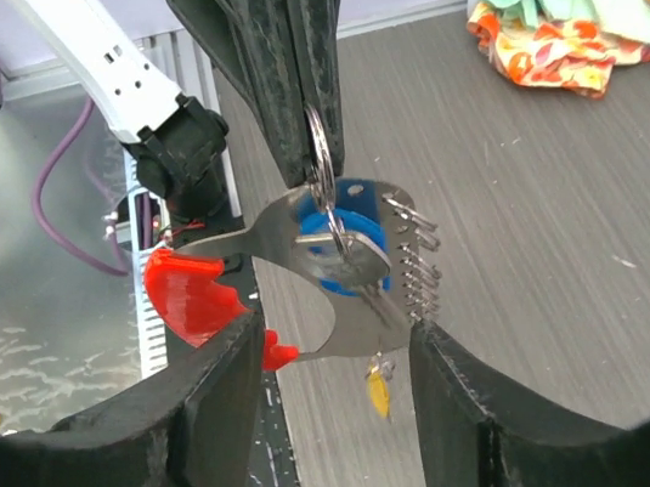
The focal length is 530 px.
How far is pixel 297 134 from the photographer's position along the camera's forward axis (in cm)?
12.1

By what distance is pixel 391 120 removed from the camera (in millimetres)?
652

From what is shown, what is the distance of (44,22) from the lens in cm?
41.2

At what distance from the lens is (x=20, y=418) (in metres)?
0.51

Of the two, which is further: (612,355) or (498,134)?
(498,134)

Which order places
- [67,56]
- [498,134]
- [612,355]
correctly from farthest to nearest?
[498,134], [612,355], [67,56]

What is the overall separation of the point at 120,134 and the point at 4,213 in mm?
260

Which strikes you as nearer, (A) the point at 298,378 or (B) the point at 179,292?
(B) the point at 179,292

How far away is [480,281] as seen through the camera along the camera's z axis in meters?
0.53

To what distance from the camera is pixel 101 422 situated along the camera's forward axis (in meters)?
0.07

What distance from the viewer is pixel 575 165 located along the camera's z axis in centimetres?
59.3

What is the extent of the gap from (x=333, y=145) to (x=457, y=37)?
0.67 m

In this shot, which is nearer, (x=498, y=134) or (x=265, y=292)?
(x=265, y=292)

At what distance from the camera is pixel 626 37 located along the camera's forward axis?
2.058 feet

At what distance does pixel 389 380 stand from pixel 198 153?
279 mm

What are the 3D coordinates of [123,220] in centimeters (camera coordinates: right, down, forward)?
(-23.1, -2.6, 61.5)

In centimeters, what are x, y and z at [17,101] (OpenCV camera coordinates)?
(-41.7, -19.3, 73.3)

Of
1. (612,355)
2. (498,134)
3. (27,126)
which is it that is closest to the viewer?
(612,355)

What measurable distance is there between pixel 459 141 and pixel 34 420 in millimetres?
541

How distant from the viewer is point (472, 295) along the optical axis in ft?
1.73

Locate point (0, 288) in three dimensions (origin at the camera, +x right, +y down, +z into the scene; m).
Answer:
(-0.355, 0.050, 0.585)

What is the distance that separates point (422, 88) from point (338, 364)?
376 mm

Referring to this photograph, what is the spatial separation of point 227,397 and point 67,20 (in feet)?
1.36
